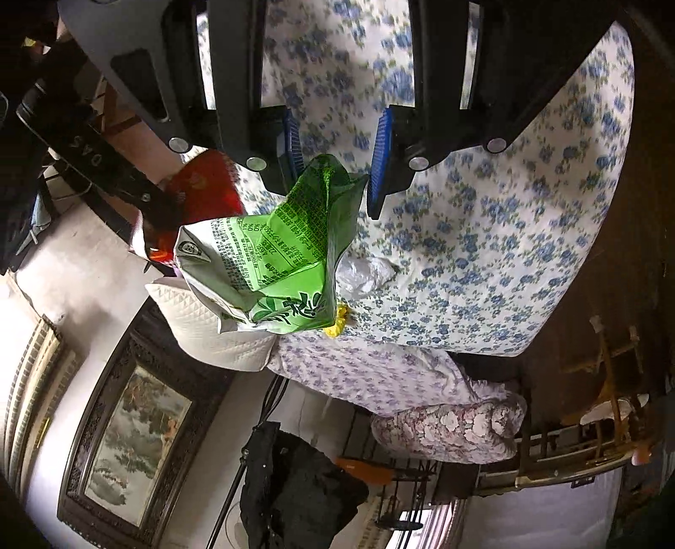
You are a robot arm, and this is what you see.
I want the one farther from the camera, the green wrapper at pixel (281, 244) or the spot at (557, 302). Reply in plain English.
Between the green wrapper at pixel (281, 244) and the spot at (557, 302), the greater distance from the camera belongs to the spot at (557, 302).
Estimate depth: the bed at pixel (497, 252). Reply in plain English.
From where the picture was taken, the bed at pixel (497, 252) is about 9.4 in away.
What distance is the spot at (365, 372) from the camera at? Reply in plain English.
From where the picture was taken, the spot at (365, 372) is about 40.5 in away.
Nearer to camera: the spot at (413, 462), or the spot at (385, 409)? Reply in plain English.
When the spot at (413, 462) and the spot at (385, 409) are compared by distance to the camera, the closer is the spot at (385, 409).
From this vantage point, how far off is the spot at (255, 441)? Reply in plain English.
Along the camera's viewing axis, the spot at (255, 441) is 40.6 in out.
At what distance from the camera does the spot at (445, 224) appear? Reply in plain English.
The depth of the spot at (445, 224) is 9.4 in.
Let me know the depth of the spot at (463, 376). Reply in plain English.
The depth of the spot at (463, 376) is 33.6 in.
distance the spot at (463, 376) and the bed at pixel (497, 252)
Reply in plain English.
Straight-line distance, the spot at (463, 376) to the bed at pixel (497, 252): 31.4 in.
